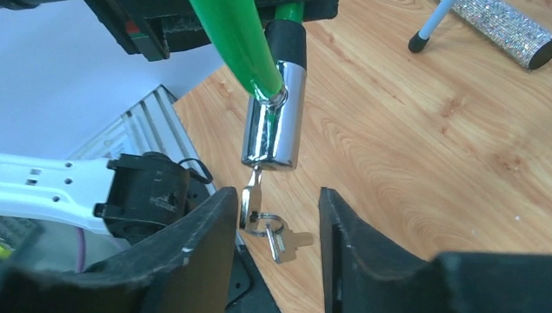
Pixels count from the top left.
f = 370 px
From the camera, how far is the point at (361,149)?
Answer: 17.2 inches
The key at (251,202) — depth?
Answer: 5.6 inches
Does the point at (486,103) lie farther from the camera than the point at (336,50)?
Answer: No
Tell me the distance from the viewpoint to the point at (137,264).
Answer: 2.9 inches
